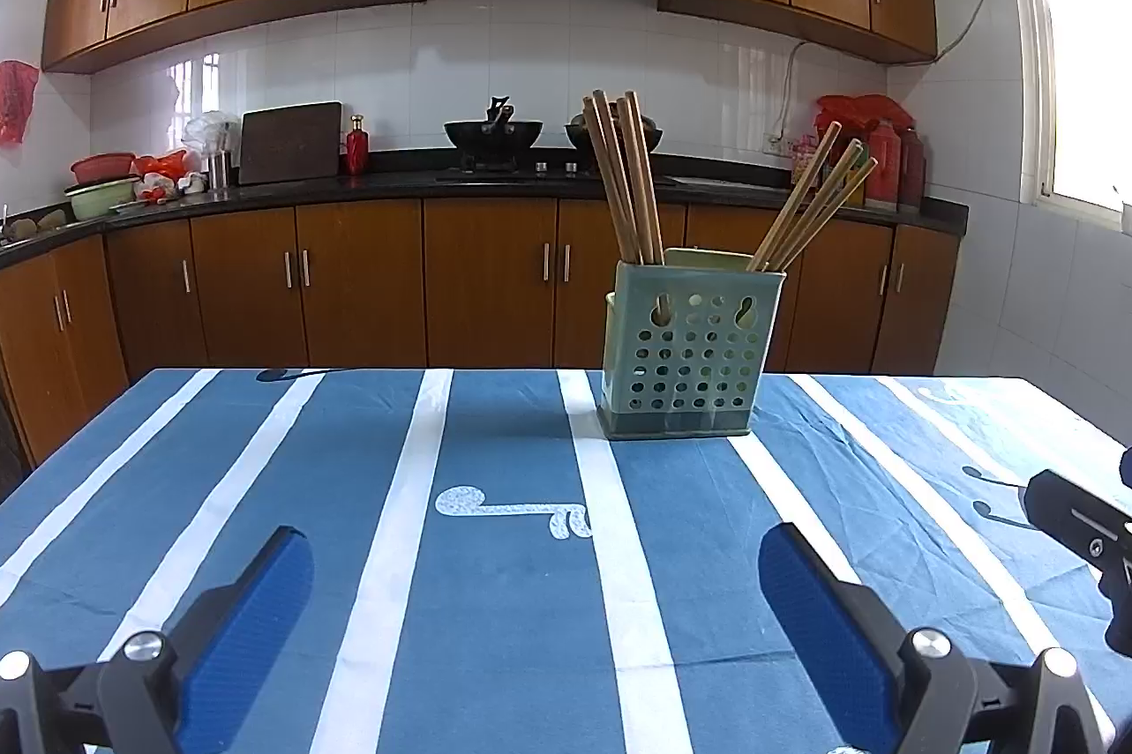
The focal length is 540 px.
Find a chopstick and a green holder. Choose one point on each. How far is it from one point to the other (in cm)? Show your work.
Chopstick: at (783, 222), depth ~ 36.5 cm
Green holder: at (689, 326), depth ~ 40.4 cm
Difference in the image plane ~ 10.2 cm
Depth difference = 40.4 - 36.5 = 3.9 cm
Total distance = sqrt(difference in the image plane**2 + depth difference**2) = sqrt(10.2**2 + 3.9**2) = 10.9 cm
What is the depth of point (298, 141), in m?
1.802
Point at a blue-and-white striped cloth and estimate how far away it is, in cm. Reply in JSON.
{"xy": [537, 708], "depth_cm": 21.3}
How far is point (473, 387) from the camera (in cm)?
52.7
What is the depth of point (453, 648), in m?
0.243
